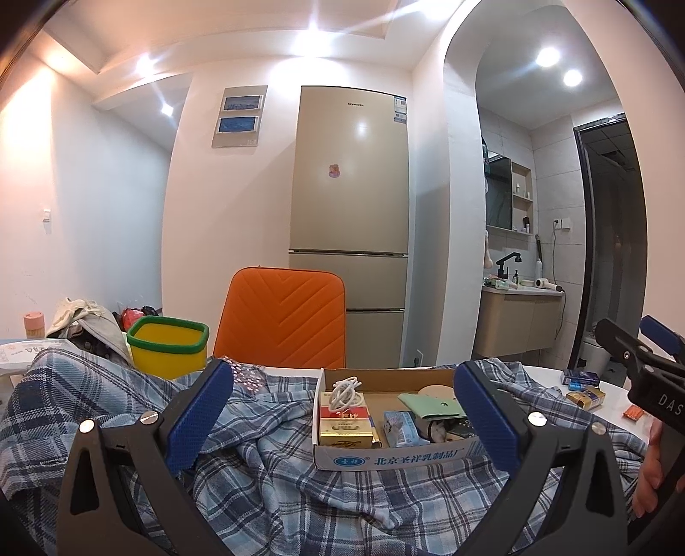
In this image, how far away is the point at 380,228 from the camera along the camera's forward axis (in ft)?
3.584

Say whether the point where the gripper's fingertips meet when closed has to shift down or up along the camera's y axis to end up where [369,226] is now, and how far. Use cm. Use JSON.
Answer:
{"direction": "up", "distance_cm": 28.4}

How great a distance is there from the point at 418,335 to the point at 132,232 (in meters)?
3.174

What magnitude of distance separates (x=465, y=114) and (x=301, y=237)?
1168mm

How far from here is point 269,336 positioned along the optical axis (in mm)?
686

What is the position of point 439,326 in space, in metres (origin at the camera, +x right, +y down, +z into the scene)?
(0.509, 0.217, 1.296)

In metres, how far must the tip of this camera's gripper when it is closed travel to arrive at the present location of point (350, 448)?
0.156

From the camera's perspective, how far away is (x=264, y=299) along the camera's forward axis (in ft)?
2.292

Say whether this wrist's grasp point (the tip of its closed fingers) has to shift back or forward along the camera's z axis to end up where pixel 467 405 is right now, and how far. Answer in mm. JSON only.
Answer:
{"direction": "back", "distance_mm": 42}

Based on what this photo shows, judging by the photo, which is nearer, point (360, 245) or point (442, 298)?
point (360, 245)

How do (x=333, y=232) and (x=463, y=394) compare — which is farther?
(x=333, y=232)

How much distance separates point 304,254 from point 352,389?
2.714 feet

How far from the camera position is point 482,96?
4.785 feet

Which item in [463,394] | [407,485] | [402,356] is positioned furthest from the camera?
[402,356]

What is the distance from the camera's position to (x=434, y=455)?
0.735ft

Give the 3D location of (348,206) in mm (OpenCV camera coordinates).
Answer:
(31, -327, 1062)

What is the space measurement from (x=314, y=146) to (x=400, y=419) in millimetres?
1067

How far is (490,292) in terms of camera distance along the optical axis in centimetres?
131.3

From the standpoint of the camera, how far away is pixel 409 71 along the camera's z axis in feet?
4.820

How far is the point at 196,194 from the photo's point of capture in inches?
55.88

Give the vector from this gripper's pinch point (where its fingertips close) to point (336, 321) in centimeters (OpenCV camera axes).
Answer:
(-1.2, 5.6, 52.9)

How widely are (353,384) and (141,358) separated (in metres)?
0.316

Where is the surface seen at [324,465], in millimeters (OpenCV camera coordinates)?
(-17, 185, 225)

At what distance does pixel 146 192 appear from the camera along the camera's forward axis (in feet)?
8.037

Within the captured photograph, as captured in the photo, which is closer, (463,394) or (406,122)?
(463,394)

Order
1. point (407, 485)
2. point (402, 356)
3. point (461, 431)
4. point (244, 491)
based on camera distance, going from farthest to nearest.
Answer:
point (402, 356)
point (461, 431)
point (407, 485)
point (244, 491)

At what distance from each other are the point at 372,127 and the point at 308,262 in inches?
26.79
